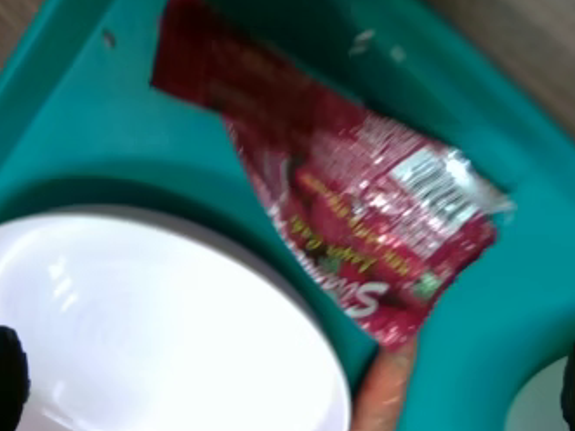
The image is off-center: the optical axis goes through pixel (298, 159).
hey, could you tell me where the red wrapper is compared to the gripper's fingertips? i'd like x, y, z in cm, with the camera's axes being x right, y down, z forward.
[2.8, -2.0, 9.6]
